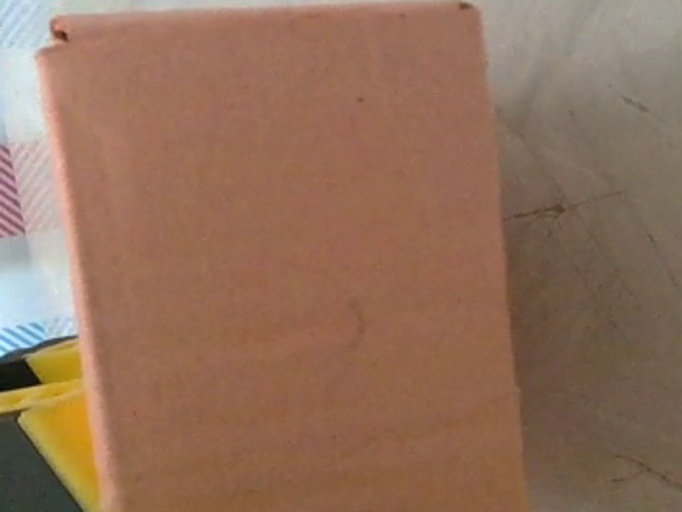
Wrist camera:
Query: What is the depth value of pixel (78, 124)?
Result: 2.8 inches
Query: Please report the distance between the lens and the box at (292, 323).
Result: 3.0 inches
Query: Pixel (400, 395) — depth?
Result: 3.0 inches
Query: Please report how much more distance separates the camera from pixel (10, 70) than from pixel (482, 391).
Result: 19.9 inches
Query: Tell which is farther away: pixel (101, 317) or pixel (33, 199).
Result: pixel (33, 199)
Query: camera to pixel (101, 250) distance pls
Result: 2.8 inches
